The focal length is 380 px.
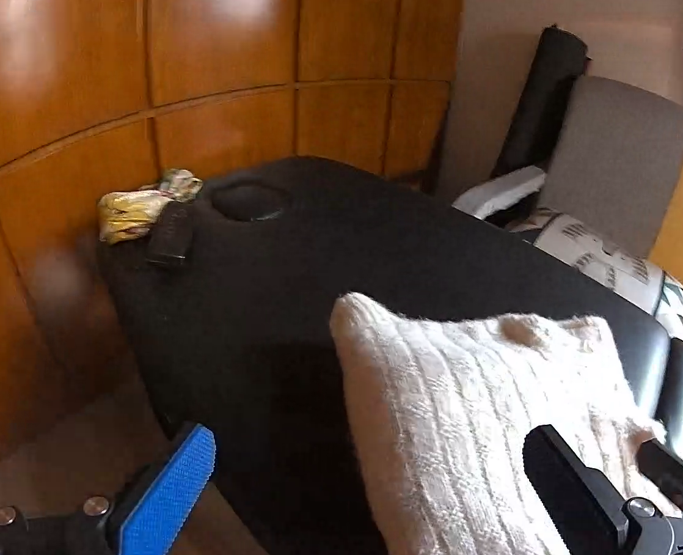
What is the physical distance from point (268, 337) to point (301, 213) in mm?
323

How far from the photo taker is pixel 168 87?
0.75m

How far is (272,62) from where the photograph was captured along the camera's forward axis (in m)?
0.89

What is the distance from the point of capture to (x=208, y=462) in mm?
102

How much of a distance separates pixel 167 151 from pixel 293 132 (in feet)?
1.27

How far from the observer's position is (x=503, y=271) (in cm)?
52.1

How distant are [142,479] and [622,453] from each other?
0.27 metres

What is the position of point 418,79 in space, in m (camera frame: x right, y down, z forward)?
(0.288, -0.788, 1.307)

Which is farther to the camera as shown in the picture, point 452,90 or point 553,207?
point 452,90

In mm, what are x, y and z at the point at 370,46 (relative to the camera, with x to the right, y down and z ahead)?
(82, -774, 1078)

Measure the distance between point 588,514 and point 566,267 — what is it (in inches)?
22.47

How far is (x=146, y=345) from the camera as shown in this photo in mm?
412

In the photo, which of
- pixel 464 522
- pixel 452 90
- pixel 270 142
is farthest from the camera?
pixel 452 90

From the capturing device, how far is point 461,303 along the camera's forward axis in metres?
0.46

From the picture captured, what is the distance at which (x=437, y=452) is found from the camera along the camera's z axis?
191 millimetres

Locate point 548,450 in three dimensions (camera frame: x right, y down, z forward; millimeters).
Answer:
(59, 49, 87)

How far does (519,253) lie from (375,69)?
2.964ft

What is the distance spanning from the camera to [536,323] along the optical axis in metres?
0.29

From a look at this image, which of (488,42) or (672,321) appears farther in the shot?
(488,42)

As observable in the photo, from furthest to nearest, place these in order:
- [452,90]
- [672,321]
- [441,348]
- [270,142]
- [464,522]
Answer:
1. [452,90]
2. [270,142]
3. [672,321]
4. [441,348]
5. [464,522]

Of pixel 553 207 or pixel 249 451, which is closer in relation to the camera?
pixel 249 451

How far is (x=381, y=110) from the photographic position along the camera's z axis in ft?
4.14

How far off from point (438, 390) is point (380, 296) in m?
0.25
